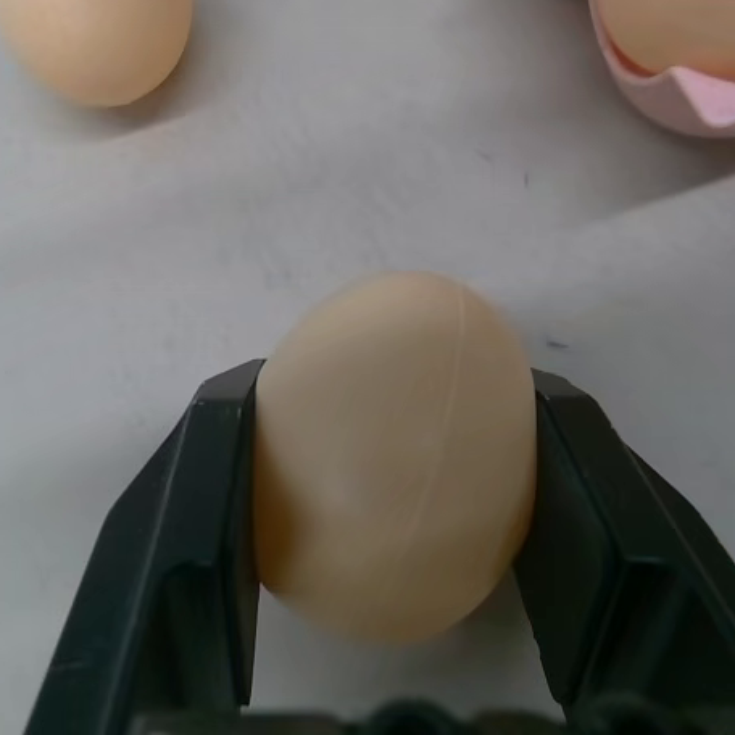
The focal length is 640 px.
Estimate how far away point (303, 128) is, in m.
0.123
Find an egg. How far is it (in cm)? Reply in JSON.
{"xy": [395, 432], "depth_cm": 7.0}
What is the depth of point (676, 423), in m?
0.089
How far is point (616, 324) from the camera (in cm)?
9.8
